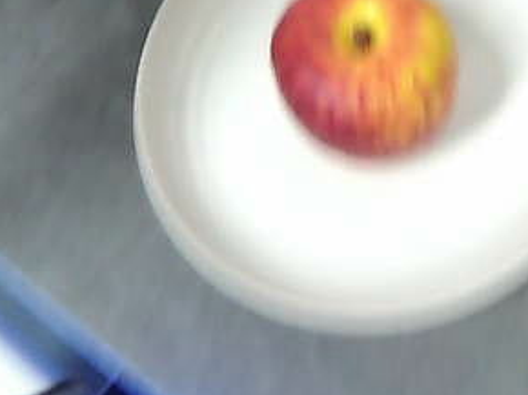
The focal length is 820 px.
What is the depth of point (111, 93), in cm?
38.3
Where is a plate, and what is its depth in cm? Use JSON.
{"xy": [326, 241], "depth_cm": 34.9}
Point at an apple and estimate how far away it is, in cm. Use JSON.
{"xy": [363, 50], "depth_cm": 29.5}
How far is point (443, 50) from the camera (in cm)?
30.0
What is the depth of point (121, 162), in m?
0.376
